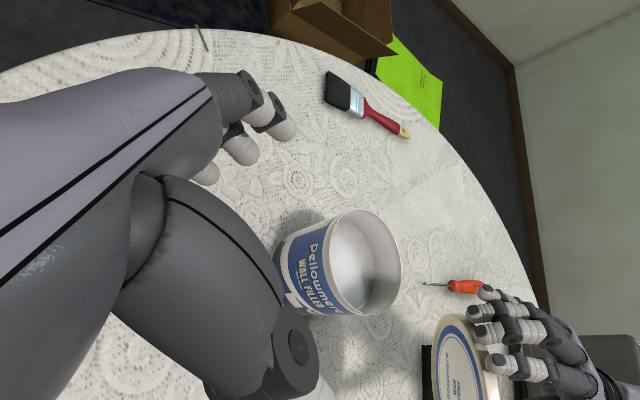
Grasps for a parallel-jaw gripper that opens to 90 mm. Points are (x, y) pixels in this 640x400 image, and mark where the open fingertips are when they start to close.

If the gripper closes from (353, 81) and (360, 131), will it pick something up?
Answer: Yes

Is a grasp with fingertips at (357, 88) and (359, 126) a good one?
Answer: Yes

